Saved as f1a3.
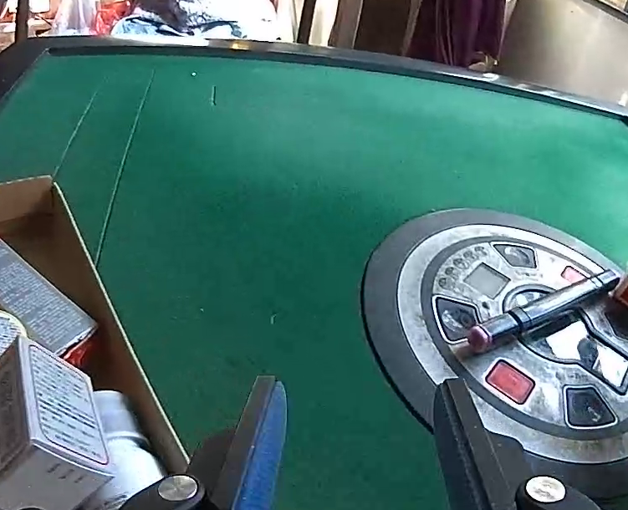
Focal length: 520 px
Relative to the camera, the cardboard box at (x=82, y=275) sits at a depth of 21.9 cm.
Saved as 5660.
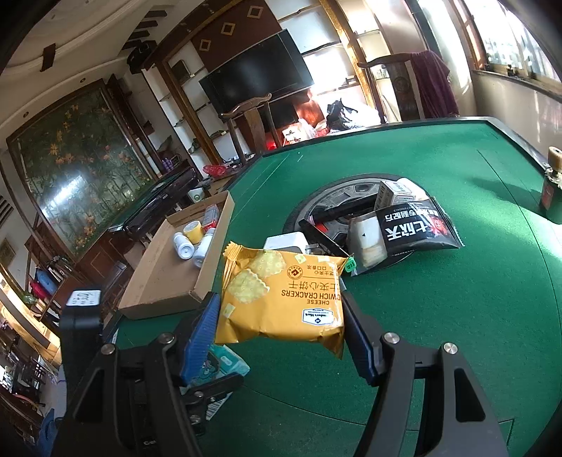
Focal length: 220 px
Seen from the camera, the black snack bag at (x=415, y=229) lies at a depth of 18.3 cm.
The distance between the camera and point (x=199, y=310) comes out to 9.3 cm.
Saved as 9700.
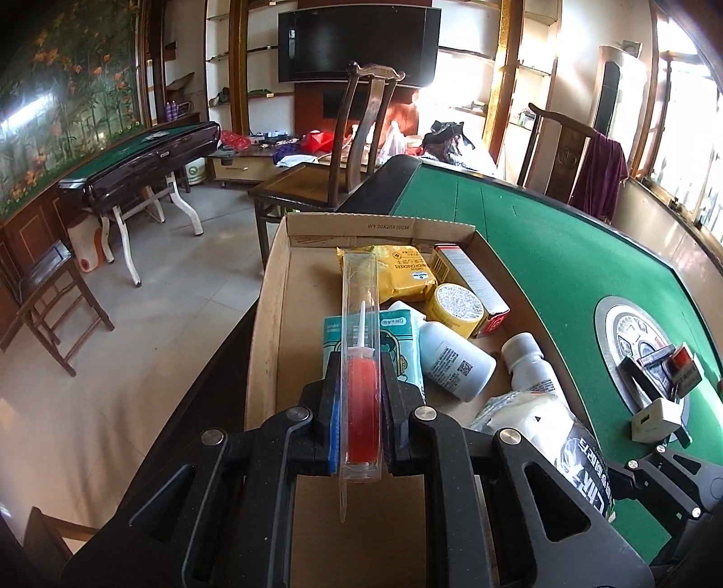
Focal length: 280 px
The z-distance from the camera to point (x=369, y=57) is 145.5 cm.
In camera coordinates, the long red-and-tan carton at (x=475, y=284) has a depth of 21.5 cm.
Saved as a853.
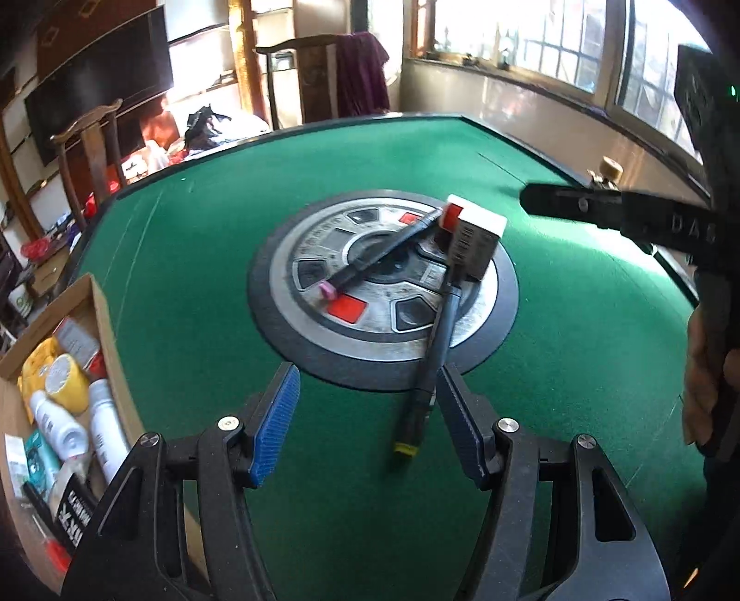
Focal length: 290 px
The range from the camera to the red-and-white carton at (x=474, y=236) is 19.5 cm.
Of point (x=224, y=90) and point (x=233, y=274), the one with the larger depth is point (x=224, y=90).
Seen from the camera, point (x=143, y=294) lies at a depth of 22.1 cm.
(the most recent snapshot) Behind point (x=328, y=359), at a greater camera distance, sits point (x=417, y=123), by 33.5 cm.
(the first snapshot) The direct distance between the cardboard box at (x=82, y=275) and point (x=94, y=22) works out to 170.7 cm.
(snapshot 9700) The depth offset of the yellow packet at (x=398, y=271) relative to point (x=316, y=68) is -139.3 cm.
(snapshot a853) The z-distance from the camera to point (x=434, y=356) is 16.7 cm.
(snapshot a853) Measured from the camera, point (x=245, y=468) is 6.1 cm away.
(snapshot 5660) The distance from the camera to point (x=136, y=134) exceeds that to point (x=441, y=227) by 247.4 cm.
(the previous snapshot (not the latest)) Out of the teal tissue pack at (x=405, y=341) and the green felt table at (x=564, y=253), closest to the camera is the teal tissue pack.
